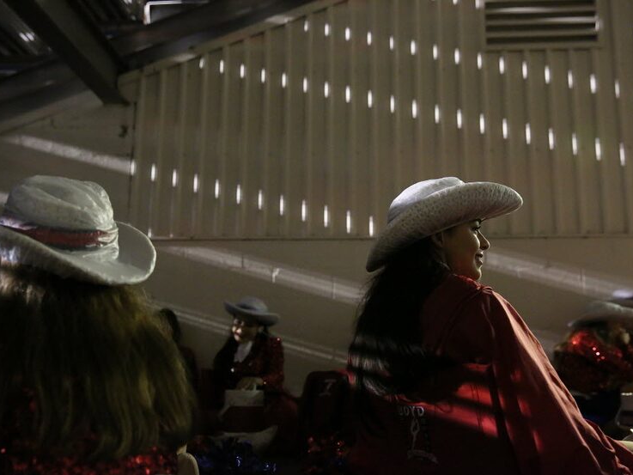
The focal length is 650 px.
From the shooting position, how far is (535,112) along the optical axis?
507 centimetres

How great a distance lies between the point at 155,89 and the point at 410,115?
211 cm

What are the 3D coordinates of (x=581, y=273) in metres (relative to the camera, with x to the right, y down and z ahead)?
(1.95, 0.27, 4.80)

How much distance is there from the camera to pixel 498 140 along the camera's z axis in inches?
199

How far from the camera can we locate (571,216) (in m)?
4.90

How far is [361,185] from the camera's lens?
508 centimetres

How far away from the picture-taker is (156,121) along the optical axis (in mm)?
5315

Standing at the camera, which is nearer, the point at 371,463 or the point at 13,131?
the point at 371,463

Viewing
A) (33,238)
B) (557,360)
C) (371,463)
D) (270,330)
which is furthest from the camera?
(270,330)

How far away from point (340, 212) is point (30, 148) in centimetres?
263

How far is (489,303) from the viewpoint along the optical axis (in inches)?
51.4

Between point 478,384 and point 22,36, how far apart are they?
5.25 m

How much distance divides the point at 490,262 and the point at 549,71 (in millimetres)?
1591

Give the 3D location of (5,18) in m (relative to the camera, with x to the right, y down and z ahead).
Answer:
(-2.39, -1.69, 4.98)

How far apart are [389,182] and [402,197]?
134 inches

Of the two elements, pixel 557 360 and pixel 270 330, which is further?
pixel 270 330

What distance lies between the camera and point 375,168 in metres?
5.08

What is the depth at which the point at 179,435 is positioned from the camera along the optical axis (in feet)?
3.41

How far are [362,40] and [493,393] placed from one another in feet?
14.5

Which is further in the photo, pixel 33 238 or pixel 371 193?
pixel 371 193

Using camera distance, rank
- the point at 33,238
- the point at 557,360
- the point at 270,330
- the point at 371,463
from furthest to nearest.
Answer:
the point at 270,330, the point at 557,360, the point at 371,463, the point at 33,238

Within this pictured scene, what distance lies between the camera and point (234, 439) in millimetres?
3078

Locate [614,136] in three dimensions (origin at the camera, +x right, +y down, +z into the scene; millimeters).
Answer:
(2273, -773, 4980)
